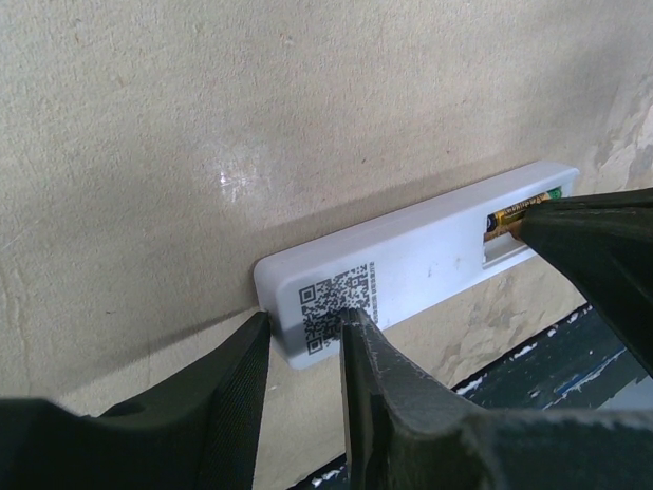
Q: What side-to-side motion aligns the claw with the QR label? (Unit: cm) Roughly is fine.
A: 1 right
